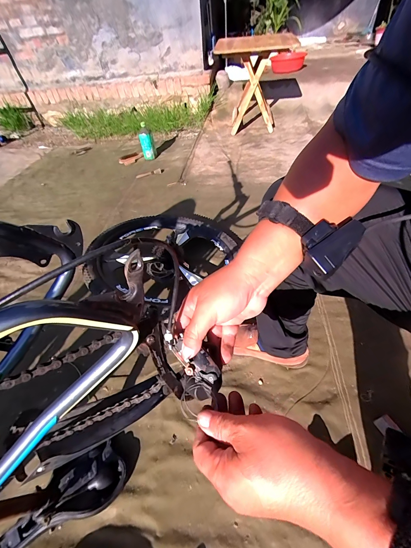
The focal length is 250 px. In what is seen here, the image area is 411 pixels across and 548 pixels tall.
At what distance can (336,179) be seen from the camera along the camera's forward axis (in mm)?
279

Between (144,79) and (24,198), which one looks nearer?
(24,198)

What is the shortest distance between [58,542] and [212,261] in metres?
0.796

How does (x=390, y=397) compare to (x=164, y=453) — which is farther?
(x=390, y=397)

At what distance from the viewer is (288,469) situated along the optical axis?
0.177m

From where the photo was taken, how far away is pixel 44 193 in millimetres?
1462

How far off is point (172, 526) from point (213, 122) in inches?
90.84

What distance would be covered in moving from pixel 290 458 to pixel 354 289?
0.298 metres

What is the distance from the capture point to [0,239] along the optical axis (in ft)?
0.847

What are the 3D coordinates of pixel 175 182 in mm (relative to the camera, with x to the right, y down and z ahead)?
(-168, -519, 1426)

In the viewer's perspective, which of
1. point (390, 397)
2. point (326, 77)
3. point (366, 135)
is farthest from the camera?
point (326, 77)

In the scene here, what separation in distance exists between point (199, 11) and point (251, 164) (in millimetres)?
1139

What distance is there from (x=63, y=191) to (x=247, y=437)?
163.8cm

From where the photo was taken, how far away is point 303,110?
197.4 centimetres

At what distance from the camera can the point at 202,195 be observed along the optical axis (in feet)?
4.295

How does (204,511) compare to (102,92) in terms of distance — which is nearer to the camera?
(204,511)

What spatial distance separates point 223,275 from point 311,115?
2.229m

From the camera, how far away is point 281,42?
147.8cm

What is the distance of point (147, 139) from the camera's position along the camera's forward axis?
1540mm

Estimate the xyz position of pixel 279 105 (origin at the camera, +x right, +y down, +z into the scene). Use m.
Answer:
(0.599, -1.368, 2.041)

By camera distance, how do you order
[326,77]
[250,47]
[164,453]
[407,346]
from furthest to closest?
1. [326,77]
2. [250,47]
3. [407,346]
4. [164,453]

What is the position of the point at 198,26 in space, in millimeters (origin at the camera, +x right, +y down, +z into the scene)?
(-48, -1732, 1759)

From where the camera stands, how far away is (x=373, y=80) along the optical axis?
0.735 ft
